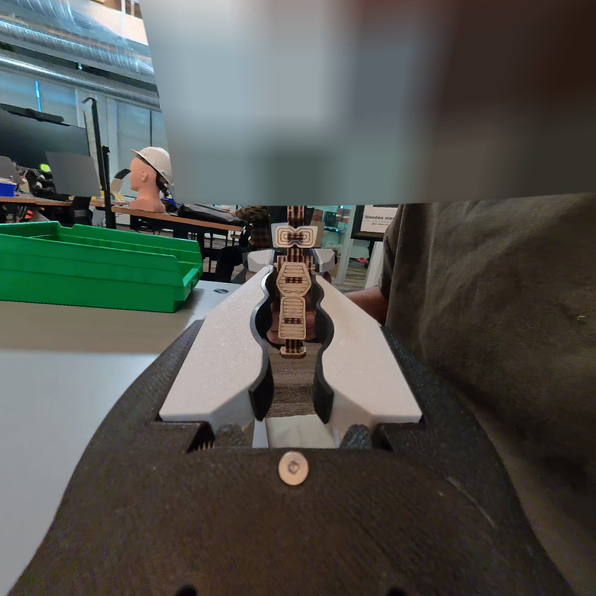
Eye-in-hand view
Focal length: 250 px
(1) Is distance camera to the spot at pixel column 213, row 285 smaller than 60 in? Return a boolean.
Solution: True
(2) dist the green bin at column 96, row 268 to the upright wooden model at column 291, row 290 in inches? Leave out the unit.
Solution: 15.3
(3) how far apart the spot at pixel column 538, row 477 and the spot at pixel column 492, row 302
Answer in inches. Leave out the unit.
Solution: 4.4
